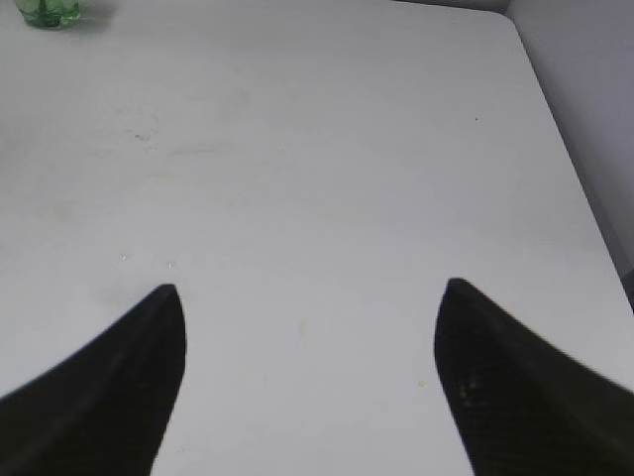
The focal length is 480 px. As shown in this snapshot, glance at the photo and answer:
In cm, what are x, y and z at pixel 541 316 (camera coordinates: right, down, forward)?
(16.5, 7.2, 36.3)

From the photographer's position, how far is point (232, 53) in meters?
0.520

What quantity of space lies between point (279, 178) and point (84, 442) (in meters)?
0.355

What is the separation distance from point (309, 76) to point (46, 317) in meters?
0.330

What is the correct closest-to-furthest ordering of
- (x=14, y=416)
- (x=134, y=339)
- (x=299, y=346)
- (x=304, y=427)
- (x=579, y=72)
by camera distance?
(x=14, y=416), (x=134, y=339), (x=304, y=427), (x=299, y=346), (x=579, y=72)

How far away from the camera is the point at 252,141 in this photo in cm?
44.3

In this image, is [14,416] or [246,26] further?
[246,26]

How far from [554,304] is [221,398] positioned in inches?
9.92

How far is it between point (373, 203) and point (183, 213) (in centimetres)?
15.7

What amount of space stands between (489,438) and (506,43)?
58.3 centimetres

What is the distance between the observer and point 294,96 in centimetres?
48.7

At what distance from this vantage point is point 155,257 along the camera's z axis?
36.0cm

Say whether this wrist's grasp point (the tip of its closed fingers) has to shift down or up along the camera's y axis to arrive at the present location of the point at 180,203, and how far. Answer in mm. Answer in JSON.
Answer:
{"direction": "up", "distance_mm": 38}

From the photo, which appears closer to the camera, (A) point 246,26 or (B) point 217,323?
(B) point 217,323

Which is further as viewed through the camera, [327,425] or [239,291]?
[239,291]

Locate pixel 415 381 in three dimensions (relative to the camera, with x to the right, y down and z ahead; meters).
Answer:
(0.064, 0.107, 0.324)

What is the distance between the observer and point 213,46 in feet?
1.718

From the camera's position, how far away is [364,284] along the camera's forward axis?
1.197 ft

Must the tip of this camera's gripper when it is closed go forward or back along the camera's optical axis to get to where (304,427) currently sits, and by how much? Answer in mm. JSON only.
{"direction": "forward", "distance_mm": 179}

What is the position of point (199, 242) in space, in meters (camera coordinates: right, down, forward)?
(-0.091, 0.017, 0.372)

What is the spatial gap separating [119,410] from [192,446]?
0.759 feet

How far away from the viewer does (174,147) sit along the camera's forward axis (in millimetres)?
429

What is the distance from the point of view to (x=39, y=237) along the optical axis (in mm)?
361

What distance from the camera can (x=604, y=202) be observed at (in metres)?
0.456

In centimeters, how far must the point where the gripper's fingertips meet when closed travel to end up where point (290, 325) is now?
22.4

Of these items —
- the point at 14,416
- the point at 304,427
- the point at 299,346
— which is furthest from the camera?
the point at 299,346

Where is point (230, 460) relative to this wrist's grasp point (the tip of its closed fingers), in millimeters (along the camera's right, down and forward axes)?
(-50, 114, 164)
